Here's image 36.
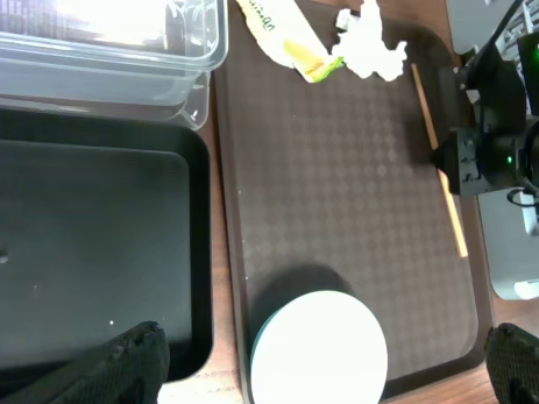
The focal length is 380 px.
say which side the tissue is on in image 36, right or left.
right
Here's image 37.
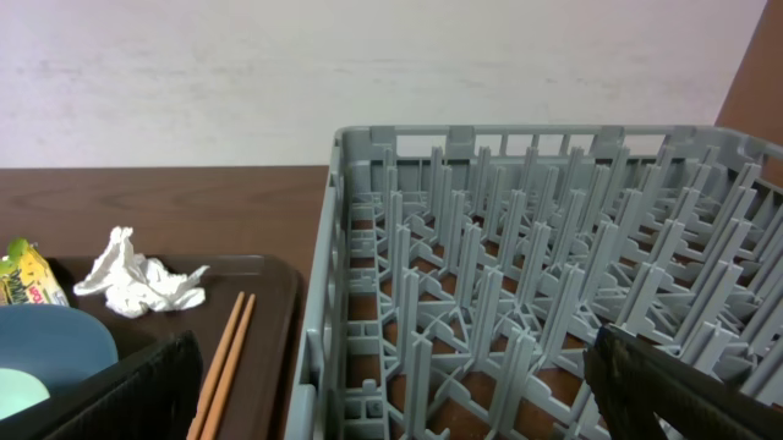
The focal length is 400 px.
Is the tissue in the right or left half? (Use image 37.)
left
